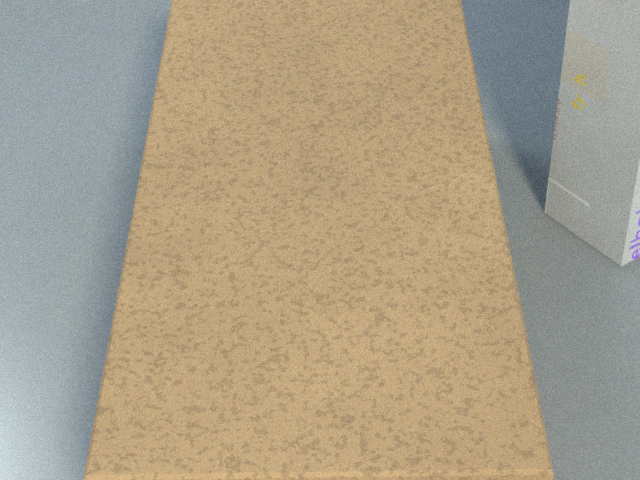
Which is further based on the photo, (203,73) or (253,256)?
(203,73)

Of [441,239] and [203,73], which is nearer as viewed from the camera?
[441,239]

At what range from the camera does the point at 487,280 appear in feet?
0.991

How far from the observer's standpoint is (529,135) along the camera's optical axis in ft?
1.525

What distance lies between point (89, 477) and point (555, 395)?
0.155 meters

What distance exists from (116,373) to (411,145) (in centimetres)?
11.2

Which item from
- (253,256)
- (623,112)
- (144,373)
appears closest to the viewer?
(144,373)

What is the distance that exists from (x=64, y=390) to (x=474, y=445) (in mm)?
148

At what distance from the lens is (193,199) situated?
12.96 inches

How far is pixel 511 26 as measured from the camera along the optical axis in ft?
1.735

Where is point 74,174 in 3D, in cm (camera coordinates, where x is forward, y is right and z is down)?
(44.9, -8.7, -2.3)

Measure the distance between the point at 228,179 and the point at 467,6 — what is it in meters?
0.240

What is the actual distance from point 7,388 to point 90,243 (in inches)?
2.70

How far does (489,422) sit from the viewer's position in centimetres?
26.6

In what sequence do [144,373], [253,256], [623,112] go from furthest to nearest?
1. [623,112]
2. [253,256]
3. [144,373]

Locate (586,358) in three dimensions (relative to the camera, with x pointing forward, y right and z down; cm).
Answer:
(37.2, 7.8, 3.5)

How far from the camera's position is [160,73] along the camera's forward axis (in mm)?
379

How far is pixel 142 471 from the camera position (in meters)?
0.257

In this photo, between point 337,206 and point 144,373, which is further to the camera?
point 337,206

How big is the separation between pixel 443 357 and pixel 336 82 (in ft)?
0.393

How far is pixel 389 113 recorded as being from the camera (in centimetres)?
36.0

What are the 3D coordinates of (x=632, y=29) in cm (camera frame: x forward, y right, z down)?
(36.0, 8.9, -6.0)

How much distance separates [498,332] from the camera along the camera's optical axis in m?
0.288
